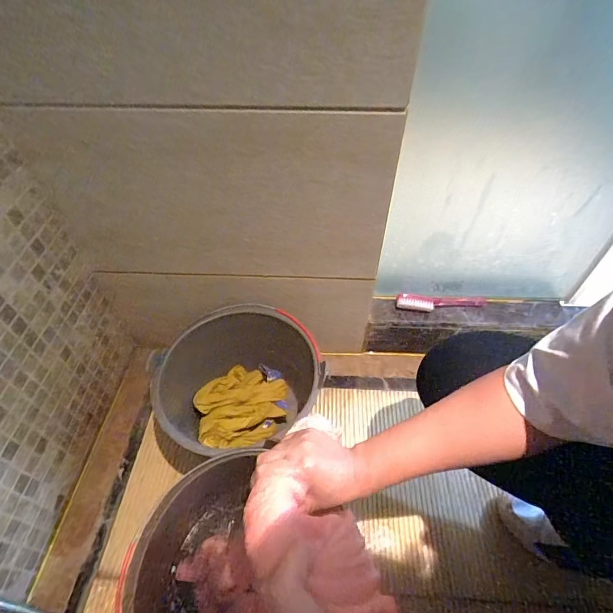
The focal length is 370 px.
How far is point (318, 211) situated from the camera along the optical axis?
58.6cm

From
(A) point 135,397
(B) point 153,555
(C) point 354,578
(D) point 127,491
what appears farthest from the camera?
(A) point 135,397

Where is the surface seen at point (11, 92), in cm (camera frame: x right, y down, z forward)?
(-36.8, -26.7, 46.6)

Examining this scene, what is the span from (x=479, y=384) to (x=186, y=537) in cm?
45.7

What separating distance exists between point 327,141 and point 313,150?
0.077 ft

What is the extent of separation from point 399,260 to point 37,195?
63.4cm

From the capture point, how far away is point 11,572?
21.48 inches

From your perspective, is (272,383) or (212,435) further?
(272,383)

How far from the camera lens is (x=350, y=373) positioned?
845 millimetres

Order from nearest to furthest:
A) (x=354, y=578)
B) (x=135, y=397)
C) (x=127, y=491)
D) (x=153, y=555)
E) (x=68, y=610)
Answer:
(x=354, y=578) < (x=153, y=555) < (x=68, y=610) < (x=127, y=491) < (x=135, y=397)

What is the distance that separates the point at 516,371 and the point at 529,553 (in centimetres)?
42.6

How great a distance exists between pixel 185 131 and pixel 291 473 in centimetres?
44.1

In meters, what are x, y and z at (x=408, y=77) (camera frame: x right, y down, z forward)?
(0.119, -0.268, 0.439)

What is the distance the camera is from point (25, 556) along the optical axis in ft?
1.886

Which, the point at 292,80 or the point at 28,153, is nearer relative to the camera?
the point at 292,80

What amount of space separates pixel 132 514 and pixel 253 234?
1.750 feet

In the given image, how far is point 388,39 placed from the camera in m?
0.390

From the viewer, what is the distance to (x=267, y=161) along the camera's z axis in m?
0.526

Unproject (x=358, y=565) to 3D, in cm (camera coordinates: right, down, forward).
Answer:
(4.8, 23.8, 34.3)

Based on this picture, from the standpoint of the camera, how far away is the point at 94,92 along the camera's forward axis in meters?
0.460

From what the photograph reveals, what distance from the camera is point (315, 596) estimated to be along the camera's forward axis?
32.1cm

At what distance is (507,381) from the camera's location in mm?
381

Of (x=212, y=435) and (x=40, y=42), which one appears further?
(x=212, y=435)
